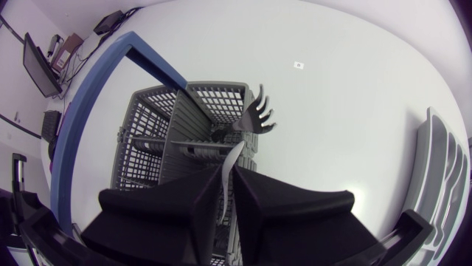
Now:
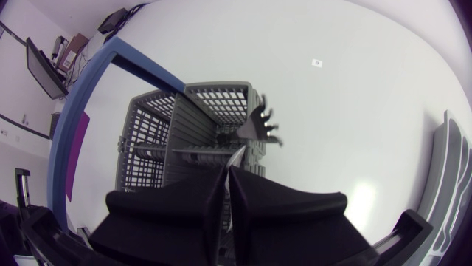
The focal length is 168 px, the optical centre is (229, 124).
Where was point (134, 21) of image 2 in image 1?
[130, 23]
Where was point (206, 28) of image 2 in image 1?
[200, 32]
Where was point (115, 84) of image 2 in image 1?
[109, 85]
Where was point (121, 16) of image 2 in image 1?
[117, 18]
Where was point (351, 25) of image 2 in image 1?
[339, 31]
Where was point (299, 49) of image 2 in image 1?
[287, 53]
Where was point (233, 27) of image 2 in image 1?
[226, 32]
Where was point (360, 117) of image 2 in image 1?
[345, 116]
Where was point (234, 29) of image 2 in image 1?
[226, 34]
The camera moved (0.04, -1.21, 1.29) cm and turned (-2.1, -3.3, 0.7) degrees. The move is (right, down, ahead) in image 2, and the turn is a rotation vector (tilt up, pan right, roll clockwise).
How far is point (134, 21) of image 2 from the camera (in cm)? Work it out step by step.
Same point in image 1: (130, 23)
Lens distortion: too large to triangulate
Depth ≈ 54.9 cm
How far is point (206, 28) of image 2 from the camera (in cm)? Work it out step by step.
Same point in image 1: (200, 32)
Lens distortion: too large to triangulate
Depth ≈ 35.7 cm
